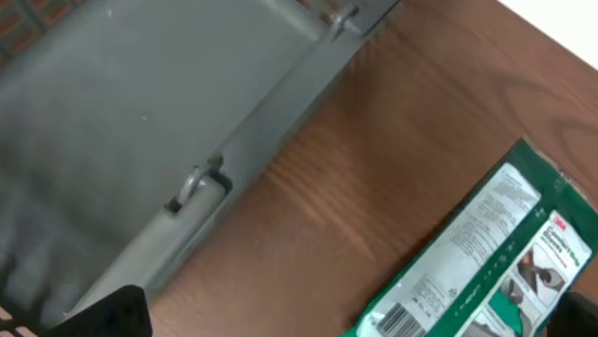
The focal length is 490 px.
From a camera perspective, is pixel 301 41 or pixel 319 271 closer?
pixel 319 271

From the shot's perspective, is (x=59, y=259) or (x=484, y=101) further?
(x=484, y=101)

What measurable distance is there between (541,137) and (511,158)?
51 mm

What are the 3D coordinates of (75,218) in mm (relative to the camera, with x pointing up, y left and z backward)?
(-43, 193, -453)

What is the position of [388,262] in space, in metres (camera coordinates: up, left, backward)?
(-0.090, -0.087, -0.468)

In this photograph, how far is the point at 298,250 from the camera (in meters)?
0.466

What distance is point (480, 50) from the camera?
54.4 centimetres

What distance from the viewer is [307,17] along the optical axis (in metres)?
0.512

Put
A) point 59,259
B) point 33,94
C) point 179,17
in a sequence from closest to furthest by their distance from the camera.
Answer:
point 59,259, point 33,94, point 179,17

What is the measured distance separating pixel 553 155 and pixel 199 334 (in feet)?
1.333

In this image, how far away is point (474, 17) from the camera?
55.6cm

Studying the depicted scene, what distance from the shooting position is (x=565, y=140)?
52.0 cm

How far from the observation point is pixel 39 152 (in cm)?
46.7

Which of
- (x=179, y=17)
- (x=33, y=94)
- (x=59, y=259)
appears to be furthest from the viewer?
(x=179, y=17)

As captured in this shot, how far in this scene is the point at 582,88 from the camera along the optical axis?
54.0 centimetres

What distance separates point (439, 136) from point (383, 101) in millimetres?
70

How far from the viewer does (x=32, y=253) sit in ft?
1.452

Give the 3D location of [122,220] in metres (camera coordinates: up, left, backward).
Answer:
(-0.045, 0.154, -0.455)

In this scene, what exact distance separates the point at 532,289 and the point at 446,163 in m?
0.149

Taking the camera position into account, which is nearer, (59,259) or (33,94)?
(59,259)

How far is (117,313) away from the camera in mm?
88

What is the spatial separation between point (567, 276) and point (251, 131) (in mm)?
406

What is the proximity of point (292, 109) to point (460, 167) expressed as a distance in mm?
337
